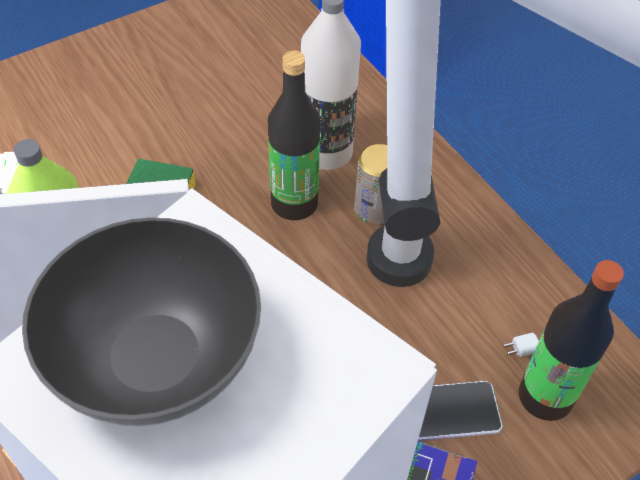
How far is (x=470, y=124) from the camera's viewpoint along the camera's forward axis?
7.707 ft

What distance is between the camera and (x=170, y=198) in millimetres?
746

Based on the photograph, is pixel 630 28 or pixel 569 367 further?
pixel 569 367

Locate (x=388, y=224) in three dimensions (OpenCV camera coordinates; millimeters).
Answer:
(93, -21, 1170)

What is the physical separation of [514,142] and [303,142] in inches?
48.43

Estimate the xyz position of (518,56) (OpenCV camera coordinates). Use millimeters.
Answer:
(582, -538, 2519)

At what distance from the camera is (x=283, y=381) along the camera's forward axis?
63.4 cm

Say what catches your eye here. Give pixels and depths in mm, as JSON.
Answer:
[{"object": "bowl", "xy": [142, 320], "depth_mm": 658}]

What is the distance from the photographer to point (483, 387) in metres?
1.18

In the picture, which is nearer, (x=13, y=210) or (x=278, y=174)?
(x=13, y=210)

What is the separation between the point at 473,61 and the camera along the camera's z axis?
2502 mm

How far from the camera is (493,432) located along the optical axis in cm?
114.3

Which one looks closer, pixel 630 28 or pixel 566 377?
pixel 630 28

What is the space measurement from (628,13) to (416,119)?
0.27 metres

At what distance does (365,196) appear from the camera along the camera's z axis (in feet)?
4.28

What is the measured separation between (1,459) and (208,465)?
0.63 meters

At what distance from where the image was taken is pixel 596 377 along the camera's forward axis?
1202 mm

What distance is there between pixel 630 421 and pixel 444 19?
1715 millimetres
